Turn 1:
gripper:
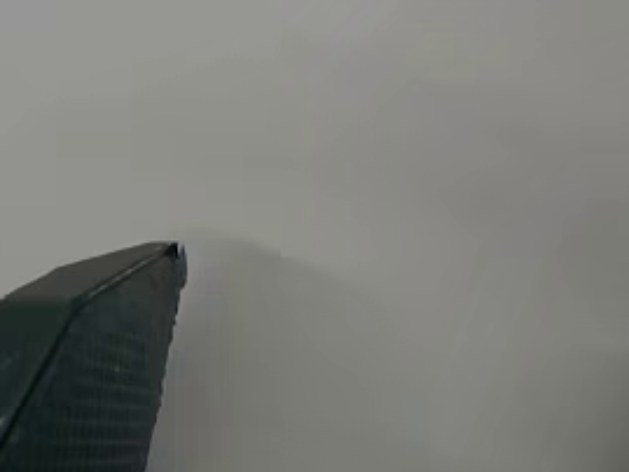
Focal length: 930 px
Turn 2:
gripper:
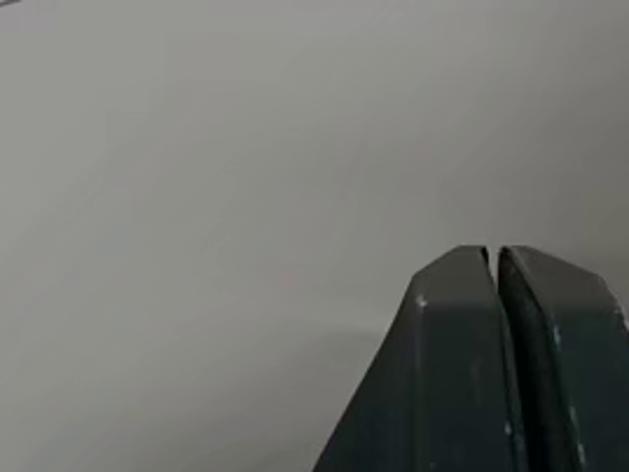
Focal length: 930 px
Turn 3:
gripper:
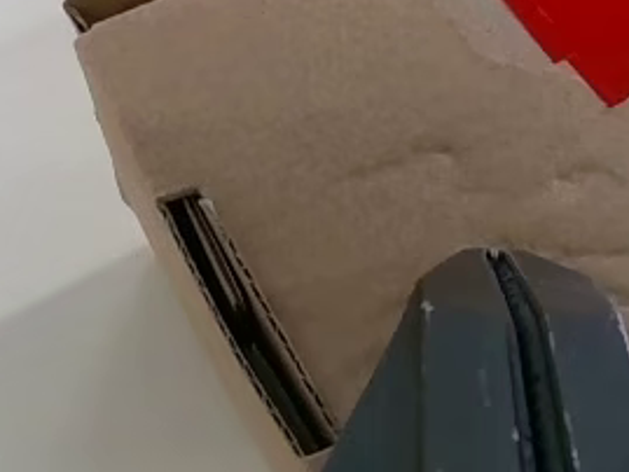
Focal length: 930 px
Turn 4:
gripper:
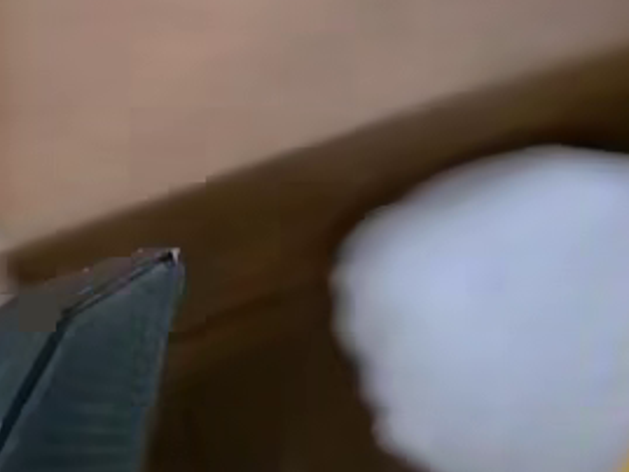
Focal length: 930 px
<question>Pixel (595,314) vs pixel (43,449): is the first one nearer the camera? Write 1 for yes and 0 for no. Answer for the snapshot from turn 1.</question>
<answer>0</answer>
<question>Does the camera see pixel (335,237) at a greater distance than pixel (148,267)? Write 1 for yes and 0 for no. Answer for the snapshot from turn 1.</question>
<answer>1</answer>
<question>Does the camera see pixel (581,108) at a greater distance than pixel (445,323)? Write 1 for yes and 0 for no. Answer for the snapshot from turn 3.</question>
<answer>1</answer>
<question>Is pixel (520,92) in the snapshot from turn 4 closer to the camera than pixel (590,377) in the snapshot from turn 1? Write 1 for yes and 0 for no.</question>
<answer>0</answer>
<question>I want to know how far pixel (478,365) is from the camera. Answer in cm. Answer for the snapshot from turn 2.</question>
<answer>6.8</answer>
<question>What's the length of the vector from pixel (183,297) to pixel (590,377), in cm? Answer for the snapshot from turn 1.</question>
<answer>4.9</answer>
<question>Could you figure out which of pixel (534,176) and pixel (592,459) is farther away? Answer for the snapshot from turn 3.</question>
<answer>pixel (534,176)</answer>
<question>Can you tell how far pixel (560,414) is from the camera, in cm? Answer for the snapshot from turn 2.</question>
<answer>6.4</answer>
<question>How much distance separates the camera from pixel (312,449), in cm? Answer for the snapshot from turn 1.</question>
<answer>10.0</answer>
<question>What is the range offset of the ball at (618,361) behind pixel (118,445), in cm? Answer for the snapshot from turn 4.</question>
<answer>5.5</answer>
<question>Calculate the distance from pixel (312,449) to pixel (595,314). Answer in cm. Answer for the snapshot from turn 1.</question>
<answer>3.8</answer>
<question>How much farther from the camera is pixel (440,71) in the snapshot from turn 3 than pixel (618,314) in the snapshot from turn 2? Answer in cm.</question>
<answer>3.6</answer>
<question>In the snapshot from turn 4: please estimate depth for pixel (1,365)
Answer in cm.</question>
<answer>7.4</answer>
